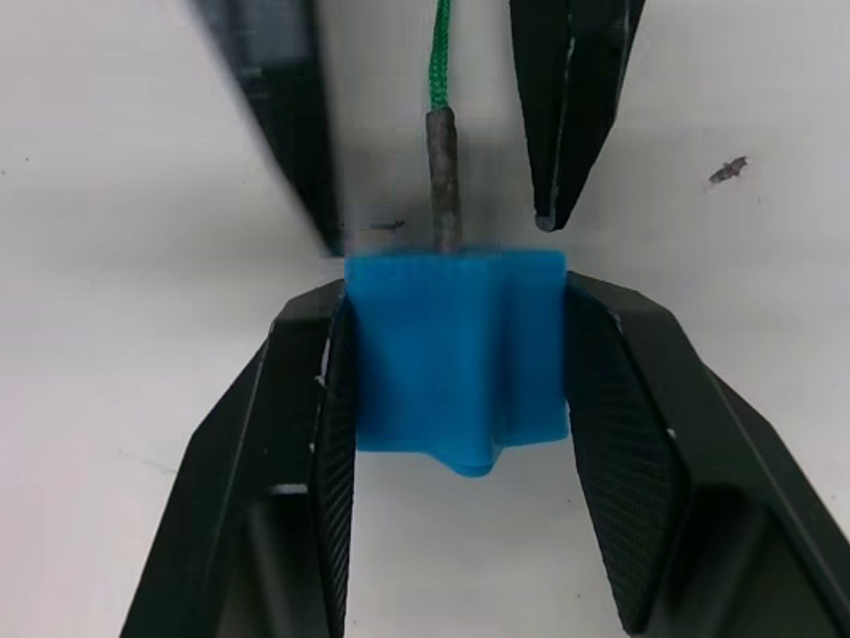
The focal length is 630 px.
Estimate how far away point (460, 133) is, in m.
0.102
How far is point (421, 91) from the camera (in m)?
0.102
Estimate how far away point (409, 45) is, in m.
0.102
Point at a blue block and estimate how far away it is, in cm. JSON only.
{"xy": [452, 353], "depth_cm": 8.2}
